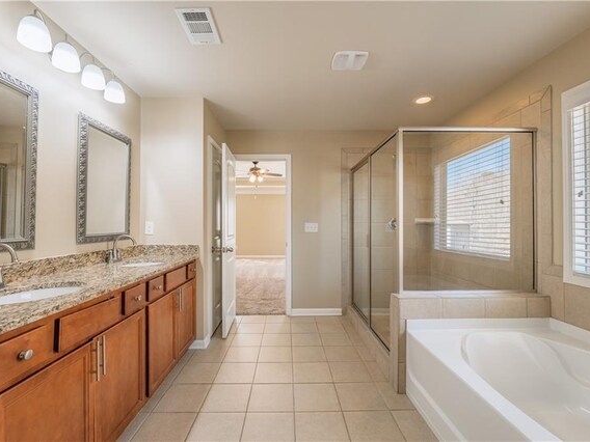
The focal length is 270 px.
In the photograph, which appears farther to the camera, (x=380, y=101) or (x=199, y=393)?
(x=380, y=101)

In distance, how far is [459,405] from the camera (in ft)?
4.33

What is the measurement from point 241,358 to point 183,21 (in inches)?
98.7

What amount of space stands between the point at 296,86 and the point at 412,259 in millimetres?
1761

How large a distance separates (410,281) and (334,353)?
1010 mm

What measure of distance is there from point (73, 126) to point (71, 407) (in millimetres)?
1669

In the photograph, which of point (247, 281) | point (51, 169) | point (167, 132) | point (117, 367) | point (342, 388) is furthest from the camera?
point (247, 281)

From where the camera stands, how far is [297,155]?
3.54 meters

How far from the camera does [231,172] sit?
3.04 metres

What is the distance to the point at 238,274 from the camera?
20.0 ft

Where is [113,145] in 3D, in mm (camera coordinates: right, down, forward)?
(-1477, -613, 2227)

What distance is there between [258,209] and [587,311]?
25.1ft

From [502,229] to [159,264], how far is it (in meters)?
2.72

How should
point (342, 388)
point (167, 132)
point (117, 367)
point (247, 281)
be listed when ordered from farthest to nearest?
1. point (247, 281)
2. point (167, 132)
3. point (342, 388)
4. point (117, 367)

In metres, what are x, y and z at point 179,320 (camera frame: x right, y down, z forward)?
(-0.91, 0.78, 2.16)

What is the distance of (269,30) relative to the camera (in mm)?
1690

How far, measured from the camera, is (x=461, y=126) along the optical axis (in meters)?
2.93

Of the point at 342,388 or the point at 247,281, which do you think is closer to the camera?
the point at 342,388

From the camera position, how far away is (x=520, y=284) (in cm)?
209

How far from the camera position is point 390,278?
2.39 metres

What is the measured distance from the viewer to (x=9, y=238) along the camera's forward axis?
1.40 metres

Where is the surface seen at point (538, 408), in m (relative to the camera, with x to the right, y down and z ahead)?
(1.39, 1.07, 1.57)

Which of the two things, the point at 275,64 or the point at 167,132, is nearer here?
the point at 275,64
